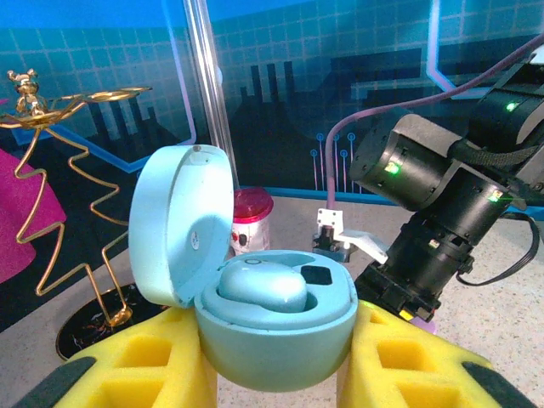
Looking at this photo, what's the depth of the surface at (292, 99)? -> About 75.7 centimeters.
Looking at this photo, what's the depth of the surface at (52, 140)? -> About 52.9 centimeters.
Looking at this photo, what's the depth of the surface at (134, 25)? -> About 64.1 centimeters.
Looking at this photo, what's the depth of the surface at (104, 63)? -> About 59.5 centimeters.
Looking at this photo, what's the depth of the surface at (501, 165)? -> About 23.1 centimeters.
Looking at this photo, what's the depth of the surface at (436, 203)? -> About 27.0 centimeters.
